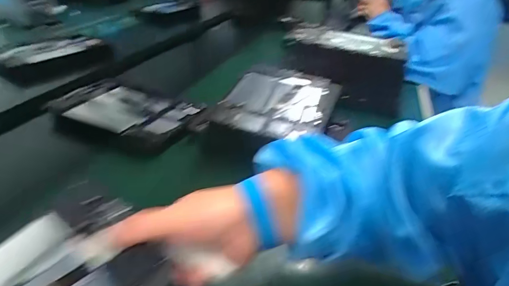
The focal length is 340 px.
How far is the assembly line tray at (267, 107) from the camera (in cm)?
55.8
